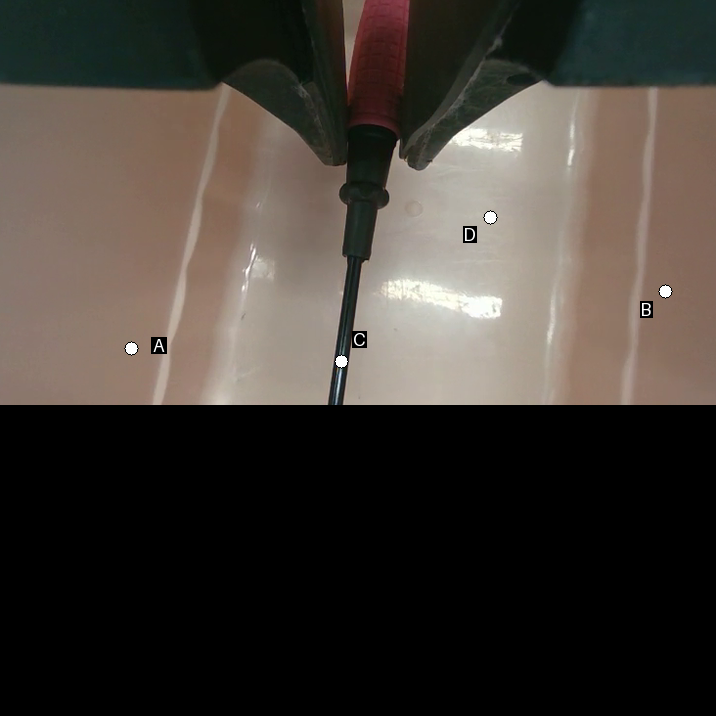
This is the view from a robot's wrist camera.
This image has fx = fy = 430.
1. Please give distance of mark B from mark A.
around 19.4 cm
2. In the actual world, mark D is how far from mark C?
around 11.6 cm
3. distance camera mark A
around 15.8 cm
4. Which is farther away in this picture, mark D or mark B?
mark D
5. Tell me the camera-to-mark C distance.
around 12.2 cm
